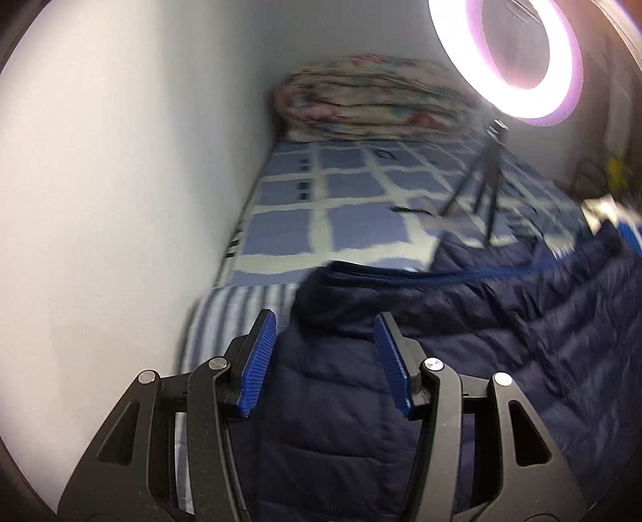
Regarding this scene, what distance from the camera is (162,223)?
0.707 feet

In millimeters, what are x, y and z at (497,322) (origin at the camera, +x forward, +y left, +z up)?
(194, -176, -69)

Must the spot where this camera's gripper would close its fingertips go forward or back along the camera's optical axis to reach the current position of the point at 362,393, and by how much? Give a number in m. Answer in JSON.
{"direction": "forward", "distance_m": 0.039}

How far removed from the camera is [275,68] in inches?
29.84

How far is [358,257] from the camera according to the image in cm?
33.0

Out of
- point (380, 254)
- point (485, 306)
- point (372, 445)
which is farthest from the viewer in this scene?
point (380, 254)

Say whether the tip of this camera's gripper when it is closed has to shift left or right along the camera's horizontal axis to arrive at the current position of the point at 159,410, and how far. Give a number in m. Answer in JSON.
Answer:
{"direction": "left", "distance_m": 0.049}

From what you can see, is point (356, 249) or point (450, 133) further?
point (450, 133)

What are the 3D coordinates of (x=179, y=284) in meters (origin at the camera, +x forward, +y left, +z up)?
(0.242, 0.160, -0.034)

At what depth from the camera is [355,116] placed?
677mm

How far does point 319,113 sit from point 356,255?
0.54 meters

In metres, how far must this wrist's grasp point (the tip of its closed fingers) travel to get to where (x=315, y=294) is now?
0.09

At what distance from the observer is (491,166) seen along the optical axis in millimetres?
279

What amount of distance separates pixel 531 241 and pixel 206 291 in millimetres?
453

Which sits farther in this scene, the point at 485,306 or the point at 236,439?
the point at 485,306

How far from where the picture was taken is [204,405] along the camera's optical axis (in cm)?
5.3

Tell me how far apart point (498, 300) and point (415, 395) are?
0.21 metres

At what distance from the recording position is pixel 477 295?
0.695 ft

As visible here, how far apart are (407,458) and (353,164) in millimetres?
591

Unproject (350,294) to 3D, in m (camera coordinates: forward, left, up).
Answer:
(0.214, -0.026, -0.035)

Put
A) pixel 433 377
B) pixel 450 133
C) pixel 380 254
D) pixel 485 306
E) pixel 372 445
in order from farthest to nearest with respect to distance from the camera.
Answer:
pixel 450 133, pixel 380 254, pixel 485 306, pixel 372 445, pixel 433 377

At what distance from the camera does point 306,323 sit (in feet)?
0.71

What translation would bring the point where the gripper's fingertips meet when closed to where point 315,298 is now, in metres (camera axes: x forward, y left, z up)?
(0.088, 0.005, -0.005)

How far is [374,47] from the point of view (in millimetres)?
781

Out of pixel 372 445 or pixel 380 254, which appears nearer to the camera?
pixel 372 445

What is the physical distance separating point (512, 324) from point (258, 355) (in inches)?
9.65

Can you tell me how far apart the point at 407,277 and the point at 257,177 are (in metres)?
0.47
